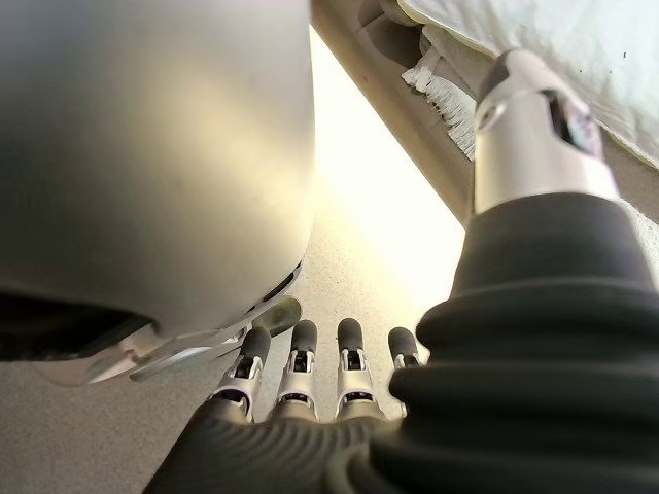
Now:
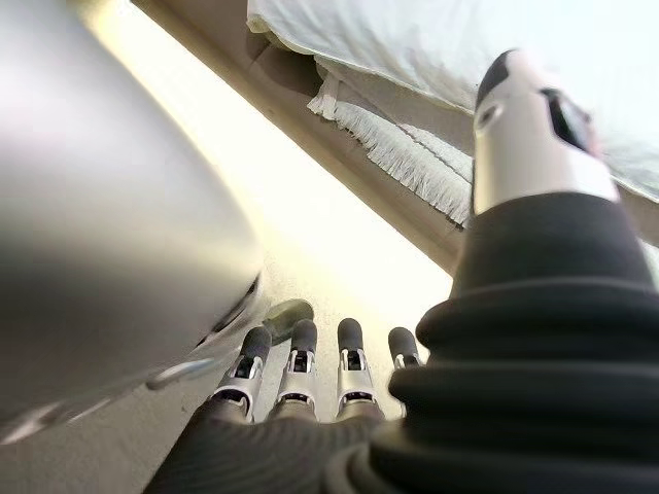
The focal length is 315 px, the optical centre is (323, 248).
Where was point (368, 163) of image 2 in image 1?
[446, 140]
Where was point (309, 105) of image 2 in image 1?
[404, 75]
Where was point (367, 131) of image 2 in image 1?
[454, 108]
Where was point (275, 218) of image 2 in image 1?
[337, 183]
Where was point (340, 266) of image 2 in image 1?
[387, 242]
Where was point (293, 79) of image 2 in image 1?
[395, 50]
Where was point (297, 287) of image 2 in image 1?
[342, 251]
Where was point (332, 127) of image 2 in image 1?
[420, 99]
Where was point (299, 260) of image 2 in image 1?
[350, 227]
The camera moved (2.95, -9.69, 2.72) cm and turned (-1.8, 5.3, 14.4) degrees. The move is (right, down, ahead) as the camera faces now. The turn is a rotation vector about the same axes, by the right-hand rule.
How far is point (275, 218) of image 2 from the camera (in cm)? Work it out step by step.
Same point in image 1: (337, 183)
Lens distortion: small
With the camera's turn undone = (337, 183) rotated by (1.8, -5.3, -14.4) degrees = (290, 175)
Shift in y = 175 - 218 = -43 px
Pixels from centre = 175 - 248 = -73 px
Depth = (focal length · move down - pixels from centre · move ahead) / shift = (315 · (-9.69) - (-73) · 2.72) / (-43) = (-3052.35 - (-198.56)) / (-43) = -2853.79 / (-43) = 66.4 cm
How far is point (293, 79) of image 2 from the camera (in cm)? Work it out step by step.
Same point in image 1: (395, 50)
Lens distortion: small
With the camera's turn undone = (395, 50) rotated by (1.8, -5.3, -14.4) degrees = (313, 30)
Shift in y = 30 - 79 = -49 px
Pixels from centre = 30 - 248 = -218 px
Depth = (focal length · move down - pixels from centre · move ahead) / shift = (315 · (-9.69) - (-218) · 2.72) / (-49) = (-3052.35 - (-592.96)) / (-49) = -2459.39 / (-49) = 50.2 cm
